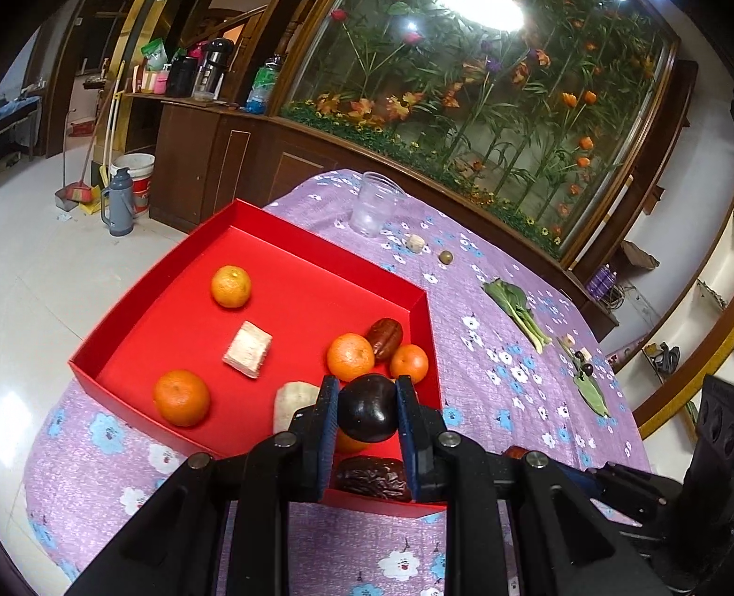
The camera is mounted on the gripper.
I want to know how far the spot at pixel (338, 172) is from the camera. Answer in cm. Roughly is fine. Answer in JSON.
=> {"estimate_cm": 64}
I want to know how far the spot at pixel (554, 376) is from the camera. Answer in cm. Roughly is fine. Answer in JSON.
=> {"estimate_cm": 38}
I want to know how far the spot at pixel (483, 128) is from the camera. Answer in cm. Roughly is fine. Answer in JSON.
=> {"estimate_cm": 116}
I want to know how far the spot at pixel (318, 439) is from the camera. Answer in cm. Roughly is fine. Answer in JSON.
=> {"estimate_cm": 8}
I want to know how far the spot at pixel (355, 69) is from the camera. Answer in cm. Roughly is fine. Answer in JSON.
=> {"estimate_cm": 106}
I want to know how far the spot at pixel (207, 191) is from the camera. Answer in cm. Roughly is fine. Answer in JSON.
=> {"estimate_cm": 128}
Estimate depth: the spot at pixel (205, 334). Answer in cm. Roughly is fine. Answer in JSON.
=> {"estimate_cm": 18}
